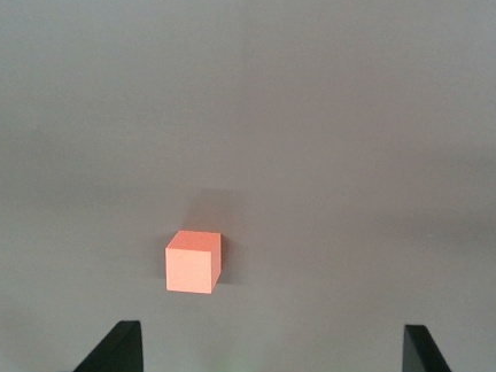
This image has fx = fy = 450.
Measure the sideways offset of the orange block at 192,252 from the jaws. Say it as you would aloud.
five inches left
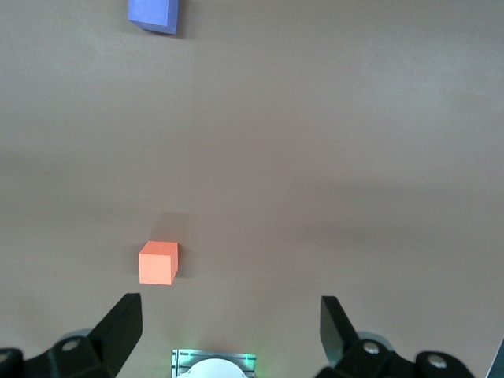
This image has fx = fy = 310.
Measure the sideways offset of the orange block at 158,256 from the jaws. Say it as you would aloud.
six inches left
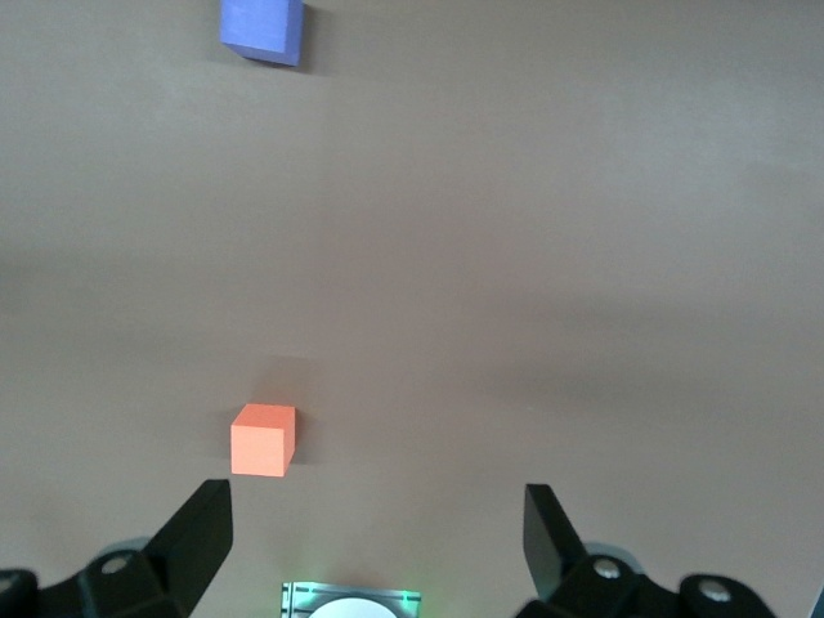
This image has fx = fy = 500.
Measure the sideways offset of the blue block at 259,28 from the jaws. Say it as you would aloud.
five inches left
